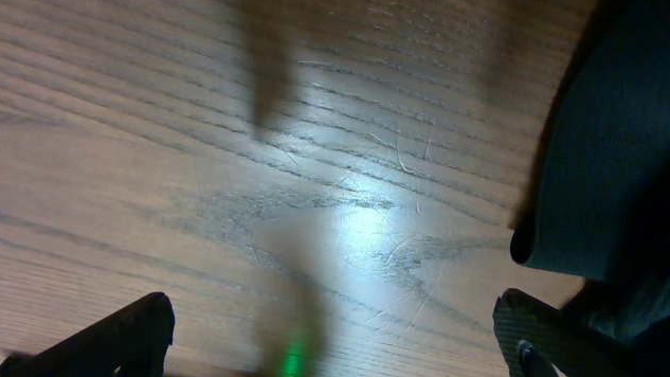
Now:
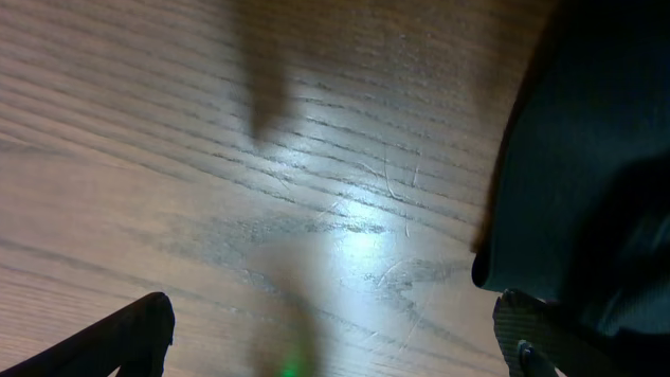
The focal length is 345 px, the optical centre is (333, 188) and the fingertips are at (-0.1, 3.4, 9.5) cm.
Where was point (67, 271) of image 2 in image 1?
[69, 248]
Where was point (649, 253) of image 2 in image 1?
out of view
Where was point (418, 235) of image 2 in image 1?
[428, 211]
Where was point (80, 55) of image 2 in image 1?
[75, 18]
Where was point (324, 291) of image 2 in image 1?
[330, 269]
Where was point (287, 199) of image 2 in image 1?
[293, 173]
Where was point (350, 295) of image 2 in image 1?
[357, 273]
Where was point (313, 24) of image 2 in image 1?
out of view
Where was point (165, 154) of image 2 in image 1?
[167, 124]
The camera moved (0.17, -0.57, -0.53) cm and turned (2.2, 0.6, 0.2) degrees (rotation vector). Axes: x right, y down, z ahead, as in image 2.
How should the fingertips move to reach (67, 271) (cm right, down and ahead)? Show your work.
Match in image 1: (69, 248)
Lens distortion: small
Corrected for the turn = (69, 248) rotated by (-2.2, -0.6, -0.2) degrees = (61, 263)
Disparity in y = 263 − 271 = -8 px, too small to triangulate
Depth ≈ 18.3 cm
Right of the camera ≈ -14.4 cm
Down from the camera ≈ 4.5 cm
From the fingertips = (right, down, depth) − fingertips = (-14.4, 4.5, 18.3) − (-0.1, 3.4, 9.5) = (-14.3, 1.1, 8.8) cm
Would closing now pinch that exact spot? no
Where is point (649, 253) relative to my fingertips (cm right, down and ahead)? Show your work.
Match in image 1: out of view, so can't triangulate
Depth ≈ 14.5 cm
Right of the camera ≈ 13.5 cm
Down from the camera ≈ 2.8 cm
From the fingertips = (right, down, depth) − fingertips = (13.5, 2.8, 14.5) − (-0.1, 3.4, 9.5) = (13.6, -0.6, 5.0) cm
Would closing now pinch that exact spot? no
